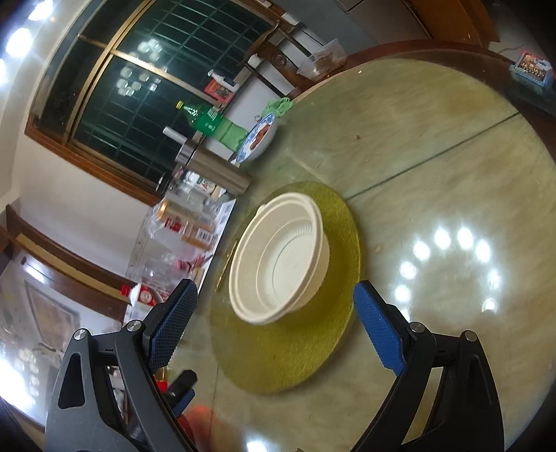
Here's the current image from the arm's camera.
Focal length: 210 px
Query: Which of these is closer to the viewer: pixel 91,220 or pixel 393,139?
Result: pixel 393,139
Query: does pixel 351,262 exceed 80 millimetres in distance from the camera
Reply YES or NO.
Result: YES
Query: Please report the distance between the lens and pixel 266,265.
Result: 283 millimetres
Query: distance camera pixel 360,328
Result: 181 millimetres
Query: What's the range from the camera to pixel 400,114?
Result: 241 millimetres
